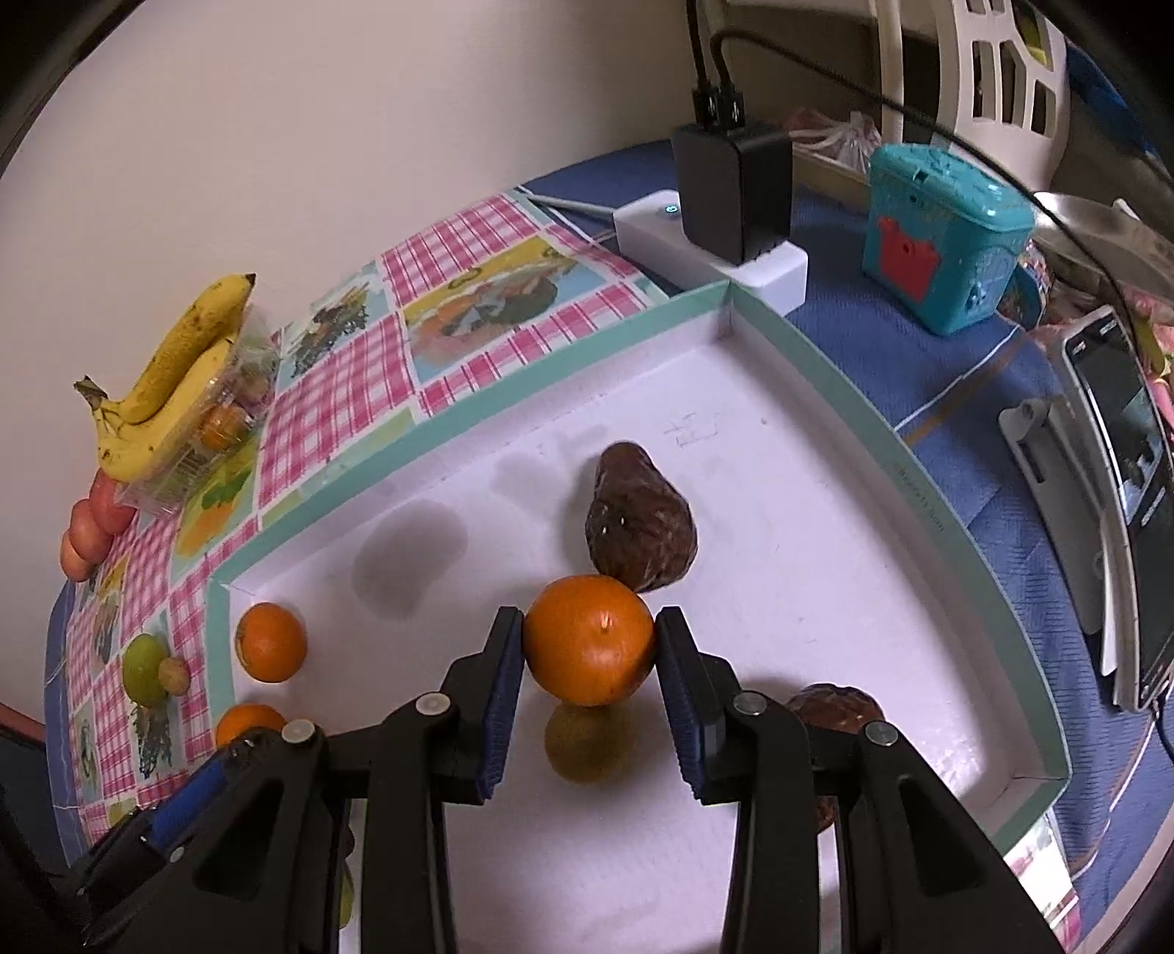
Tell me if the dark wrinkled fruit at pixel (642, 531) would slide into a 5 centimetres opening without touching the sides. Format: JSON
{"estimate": true}

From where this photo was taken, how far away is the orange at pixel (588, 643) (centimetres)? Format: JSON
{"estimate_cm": 10.2}

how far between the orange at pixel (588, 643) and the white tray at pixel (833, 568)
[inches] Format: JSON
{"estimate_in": 3.4}

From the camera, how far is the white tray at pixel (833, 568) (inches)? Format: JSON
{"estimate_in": 5.1}

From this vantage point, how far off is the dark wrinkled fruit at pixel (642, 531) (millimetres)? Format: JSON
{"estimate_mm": 122}

